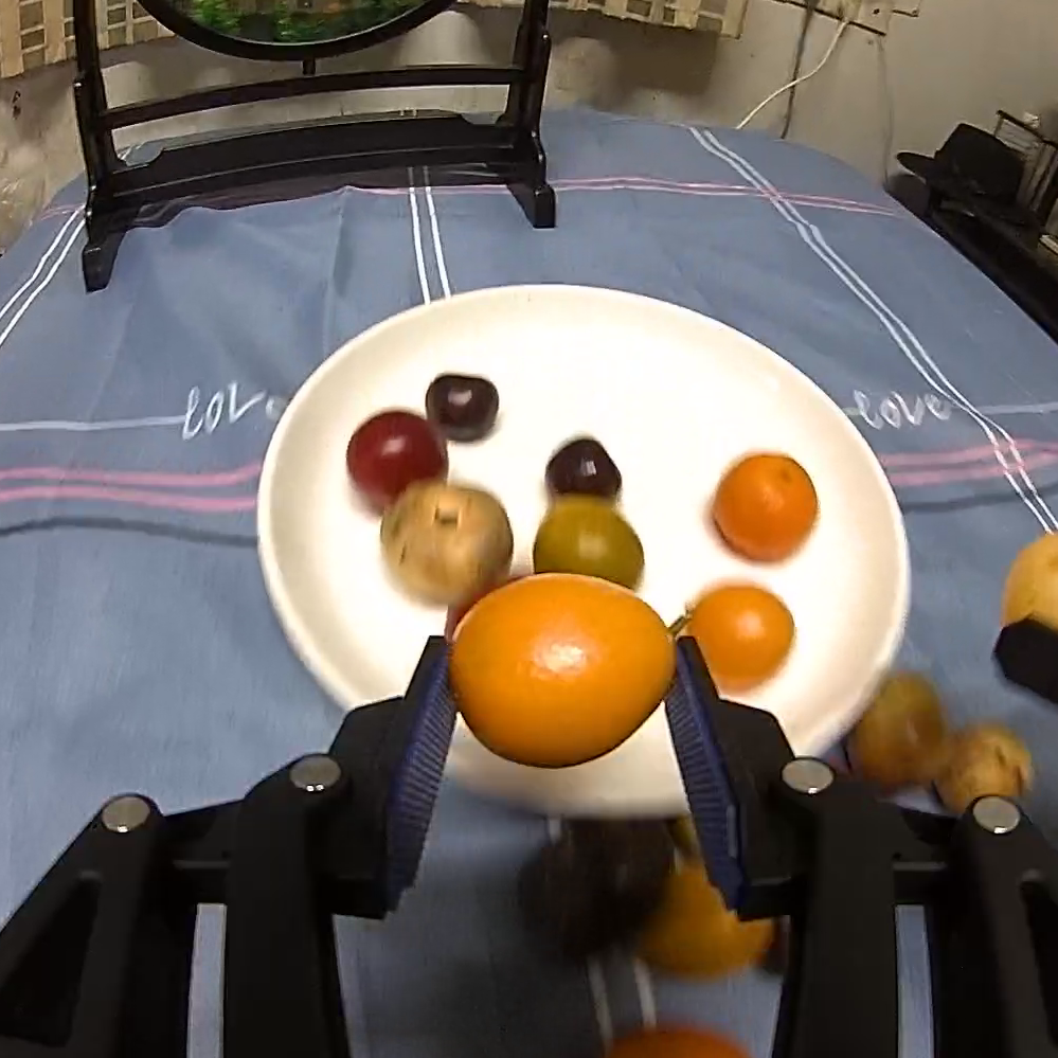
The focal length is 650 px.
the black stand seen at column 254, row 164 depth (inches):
16.3
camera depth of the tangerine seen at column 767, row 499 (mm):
241
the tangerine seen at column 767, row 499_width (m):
0.043
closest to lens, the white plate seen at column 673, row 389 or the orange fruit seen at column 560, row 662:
orange fruit
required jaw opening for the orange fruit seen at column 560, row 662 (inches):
1.5
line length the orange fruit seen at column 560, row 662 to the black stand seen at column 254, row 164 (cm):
47.4
